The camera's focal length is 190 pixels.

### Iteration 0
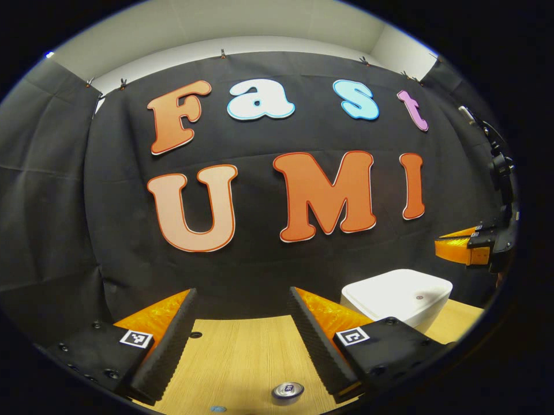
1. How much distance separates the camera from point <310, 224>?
57.5 cm
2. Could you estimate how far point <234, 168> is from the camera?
54.5 cm

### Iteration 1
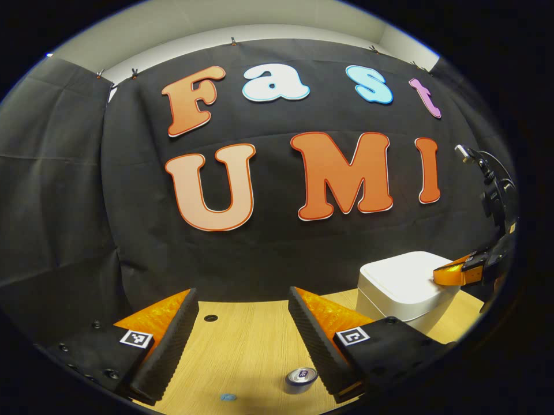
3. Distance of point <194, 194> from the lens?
56.5 cm

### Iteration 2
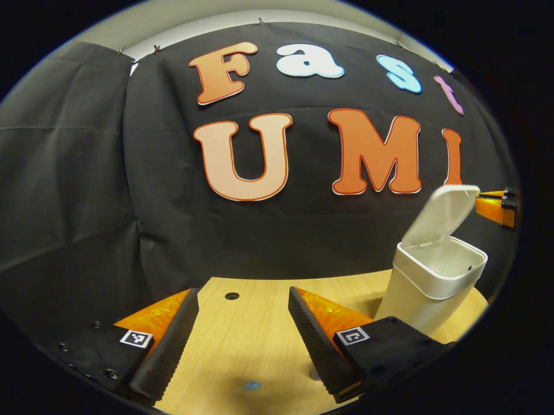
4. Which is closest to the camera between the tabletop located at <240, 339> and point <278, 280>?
The tabletop located at <240, 339>
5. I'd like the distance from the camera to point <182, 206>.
58.2 cm
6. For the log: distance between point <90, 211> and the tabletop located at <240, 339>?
59.9 cm
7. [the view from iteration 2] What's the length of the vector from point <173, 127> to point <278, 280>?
75.7 cm
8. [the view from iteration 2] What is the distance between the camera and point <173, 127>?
53.1 cm
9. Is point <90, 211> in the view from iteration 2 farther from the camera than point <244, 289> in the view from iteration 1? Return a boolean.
False
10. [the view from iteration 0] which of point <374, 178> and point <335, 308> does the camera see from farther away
Point <374, 178>
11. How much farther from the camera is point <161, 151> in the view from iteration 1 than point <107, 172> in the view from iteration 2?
15.1 cm
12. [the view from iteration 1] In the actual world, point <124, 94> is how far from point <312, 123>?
83.7 cm
